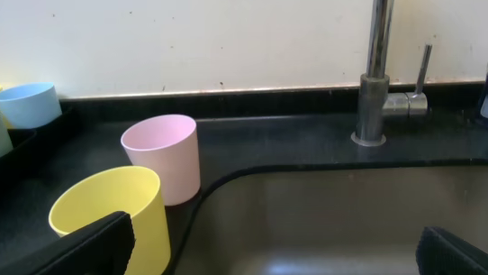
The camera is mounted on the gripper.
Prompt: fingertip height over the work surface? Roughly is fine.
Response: The fingertips are 16 centimetres off the work surface.

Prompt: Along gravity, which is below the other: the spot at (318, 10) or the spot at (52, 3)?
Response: The one that's lower is the spot at (318, 10).

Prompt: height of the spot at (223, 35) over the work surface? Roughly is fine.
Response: The spot at (223, 35) is 13 centimetres above the work surface.

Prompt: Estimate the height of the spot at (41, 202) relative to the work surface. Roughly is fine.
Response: The spot at (41, 202) is 0 centimetres above the work surface.

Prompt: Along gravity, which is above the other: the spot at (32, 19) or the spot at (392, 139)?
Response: Of the spot at (32, 19) and the spot at (392, 139), the spot at (32, 19) is higher.

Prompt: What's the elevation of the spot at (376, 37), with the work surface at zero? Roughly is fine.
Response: The spot at (376, 37) is 14 centimetres above the work surface.

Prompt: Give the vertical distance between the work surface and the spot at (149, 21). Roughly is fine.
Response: The spot at (149, 21) is 16 centimetres above the work surface.

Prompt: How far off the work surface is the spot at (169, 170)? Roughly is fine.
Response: The spot at (169, 170) is 5 centimetres above the work surface.

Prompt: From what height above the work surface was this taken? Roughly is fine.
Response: The lens's height over the work surface is 24 centimetres.

